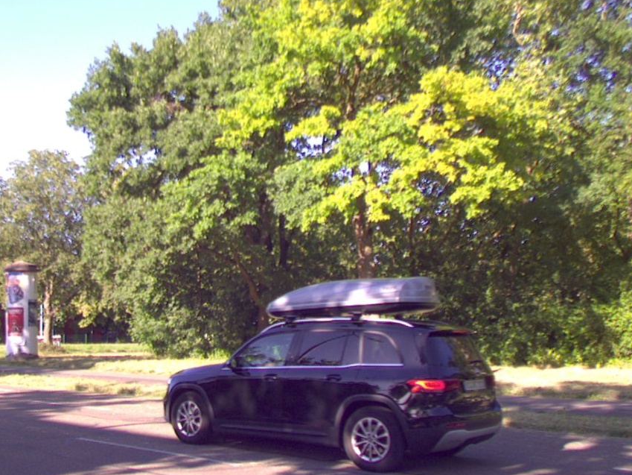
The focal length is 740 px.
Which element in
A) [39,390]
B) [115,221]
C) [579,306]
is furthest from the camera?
[579,306]

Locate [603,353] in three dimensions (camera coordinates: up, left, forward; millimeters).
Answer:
(-3449, -8457, 23808)

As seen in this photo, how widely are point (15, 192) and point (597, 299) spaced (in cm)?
2842

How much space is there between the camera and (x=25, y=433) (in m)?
10.1

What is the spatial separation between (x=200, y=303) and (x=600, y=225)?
628 inches

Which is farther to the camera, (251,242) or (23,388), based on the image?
(251,242)

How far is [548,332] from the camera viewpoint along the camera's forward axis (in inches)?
1035

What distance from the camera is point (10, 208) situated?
1458 inches

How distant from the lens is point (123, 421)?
39.6 feet

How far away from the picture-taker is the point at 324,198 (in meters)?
19.6

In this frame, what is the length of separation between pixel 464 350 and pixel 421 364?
0.47 meters

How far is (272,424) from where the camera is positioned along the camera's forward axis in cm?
893

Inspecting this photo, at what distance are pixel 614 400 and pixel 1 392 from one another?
14.5 meters

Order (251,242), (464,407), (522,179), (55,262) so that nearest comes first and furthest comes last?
1. (464,407)
2. (522,179)
3. (251,242)
4. (55,262)

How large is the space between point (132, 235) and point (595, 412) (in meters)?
14.2

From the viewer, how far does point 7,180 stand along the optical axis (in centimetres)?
4019

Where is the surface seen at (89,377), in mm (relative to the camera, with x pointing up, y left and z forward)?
(-4340, 7271, 22836)

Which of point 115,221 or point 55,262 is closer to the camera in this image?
point 115,221

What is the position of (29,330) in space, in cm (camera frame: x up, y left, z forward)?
(-380, 1226, 3018)

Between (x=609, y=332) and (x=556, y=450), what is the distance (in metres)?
14.9

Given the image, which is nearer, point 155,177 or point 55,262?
point 155,177

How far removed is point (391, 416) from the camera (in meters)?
8.01

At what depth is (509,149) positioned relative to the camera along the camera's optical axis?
21631 millimetres
